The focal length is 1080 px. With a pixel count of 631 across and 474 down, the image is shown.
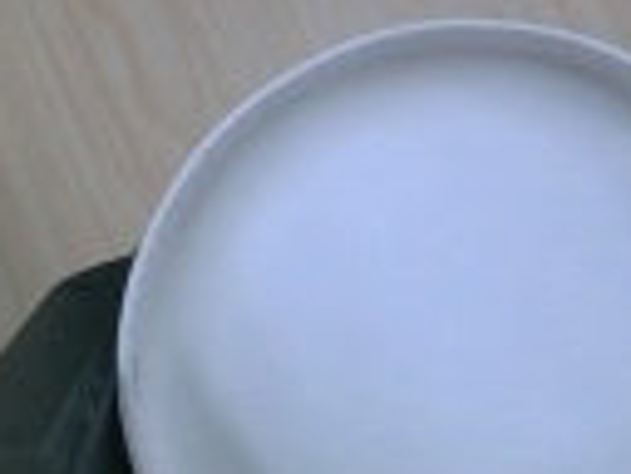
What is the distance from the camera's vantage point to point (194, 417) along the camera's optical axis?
8.2 centimetres

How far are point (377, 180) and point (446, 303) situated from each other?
0.037 ft

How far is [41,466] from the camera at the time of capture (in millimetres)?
70

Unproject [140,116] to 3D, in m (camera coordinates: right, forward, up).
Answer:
(-0.049, 0.309, 0.034)

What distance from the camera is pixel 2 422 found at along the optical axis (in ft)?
0.242

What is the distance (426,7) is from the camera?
12.56 inches

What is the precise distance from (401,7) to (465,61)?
23.9 centimetres

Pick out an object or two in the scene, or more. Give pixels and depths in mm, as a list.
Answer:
- top white cup (470, 382): 81 mm

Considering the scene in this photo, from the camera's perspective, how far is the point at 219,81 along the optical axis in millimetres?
312

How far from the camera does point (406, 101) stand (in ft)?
0.286

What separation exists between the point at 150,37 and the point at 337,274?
24.9 centimetres

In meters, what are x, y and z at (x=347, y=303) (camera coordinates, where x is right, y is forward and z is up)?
(0.003, 0.084, -0.005)

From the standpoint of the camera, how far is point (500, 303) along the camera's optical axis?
8.3 centimetres

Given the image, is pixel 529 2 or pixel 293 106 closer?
pixel 293 106

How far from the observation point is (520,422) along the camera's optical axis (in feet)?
0.264
